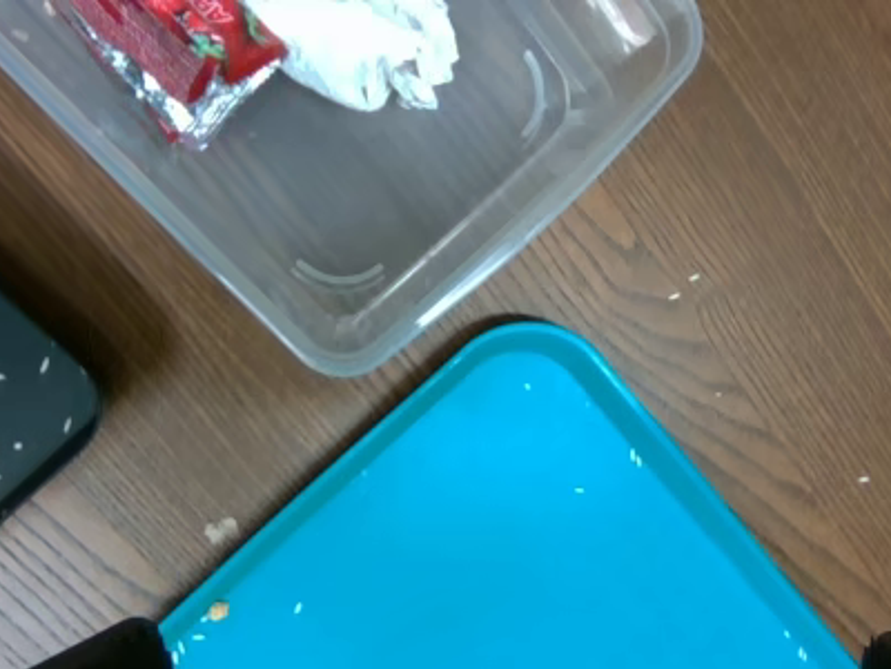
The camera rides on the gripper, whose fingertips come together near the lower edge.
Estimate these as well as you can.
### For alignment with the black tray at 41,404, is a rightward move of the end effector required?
no

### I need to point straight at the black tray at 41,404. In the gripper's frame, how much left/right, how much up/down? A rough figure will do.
20 centimeters to the left; 6 centimeters down

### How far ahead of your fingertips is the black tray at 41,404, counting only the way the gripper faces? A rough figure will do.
20 centimeters

